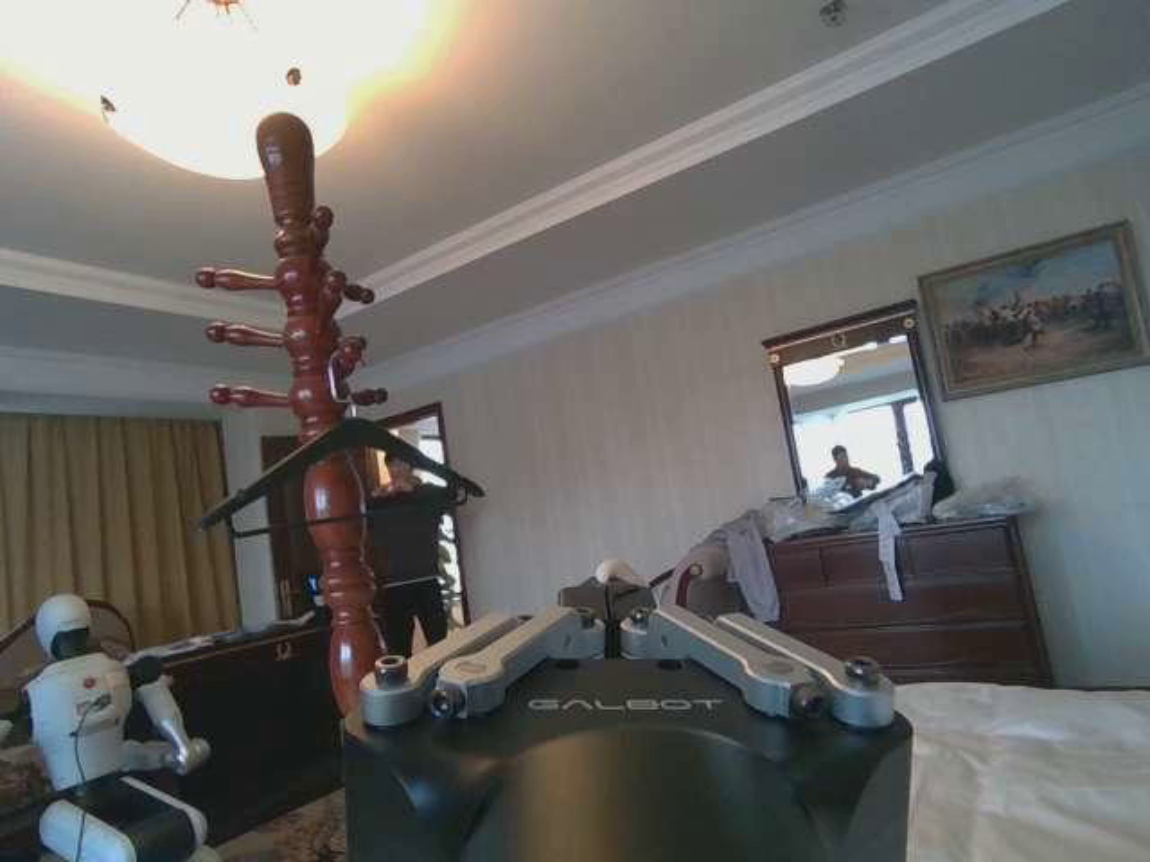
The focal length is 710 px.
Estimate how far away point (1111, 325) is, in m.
2.92
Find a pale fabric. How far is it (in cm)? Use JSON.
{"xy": [105, 498], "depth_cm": 469.4}
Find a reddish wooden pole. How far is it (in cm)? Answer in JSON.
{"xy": [313, 288], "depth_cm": 105.5}
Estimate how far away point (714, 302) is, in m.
3.89
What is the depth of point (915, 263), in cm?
333.5
